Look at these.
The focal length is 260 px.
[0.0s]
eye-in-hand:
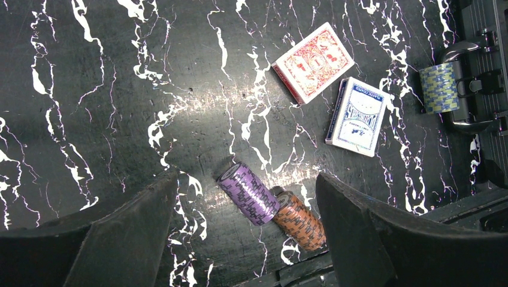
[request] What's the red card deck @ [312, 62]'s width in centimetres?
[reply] Around 6.5 cm across.
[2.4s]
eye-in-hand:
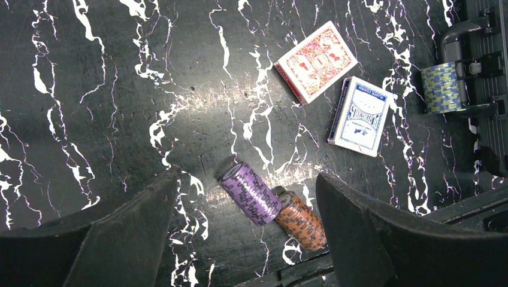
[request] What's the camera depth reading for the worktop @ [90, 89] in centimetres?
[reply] 27.5 cm or so.
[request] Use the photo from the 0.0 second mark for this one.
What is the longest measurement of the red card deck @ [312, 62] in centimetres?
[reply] Approximately 9.3 cm.
